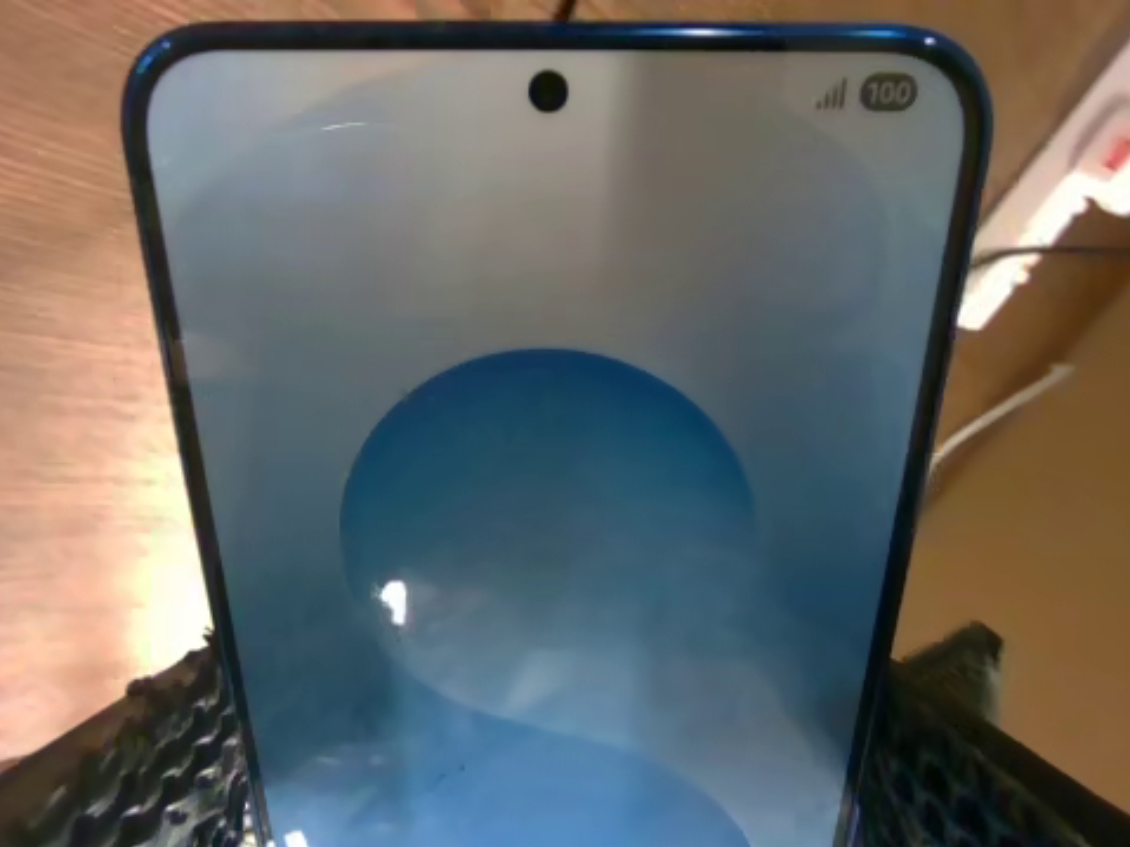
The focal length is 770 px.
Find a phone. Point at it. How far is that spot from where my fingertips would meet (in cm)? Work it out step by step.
Where the fingertips would meet: pixel (559, 697), depth ~ 9.5 cm
Phone: pixel (557, 255), depth ~ 7.4 cm
Forward = object depth - fingertip depth = 7.4 - 9.5 = -2.1 cm
Right of the fingertips ~ 0.0 cm
Down from the fingertips ~ -5.0 cm
Straight-line distance = sqrt(forward**2 + right**2 + down**2) = sqrt((-2.1)**2 + 0.0**2 + (-5.0)**2) = 5.4 cm
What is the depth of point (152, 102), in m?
0.069
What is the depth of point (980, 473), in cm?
84.1
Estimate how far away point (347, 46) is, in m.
0.068
